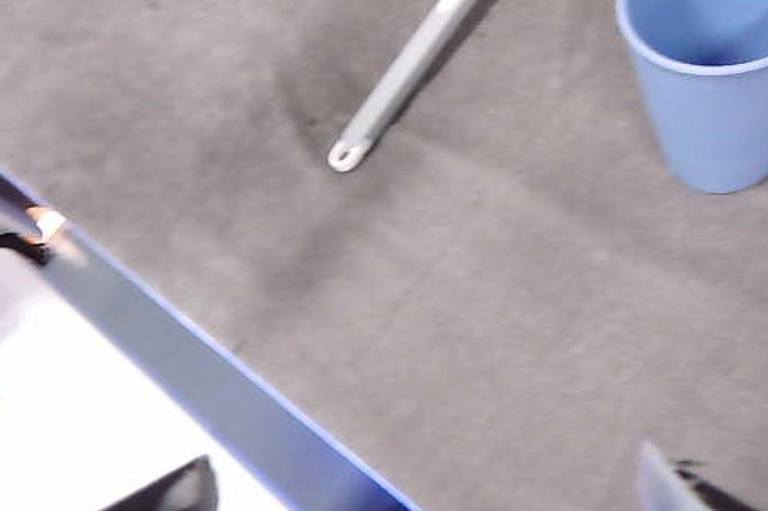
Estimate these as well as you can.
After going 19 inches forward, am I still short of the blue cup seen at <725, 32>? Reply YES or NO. NO
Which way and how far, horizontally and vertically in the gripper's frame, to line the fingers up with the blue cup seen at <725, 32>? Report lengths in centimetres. 13 centimetres to the right and 8 centimetres up
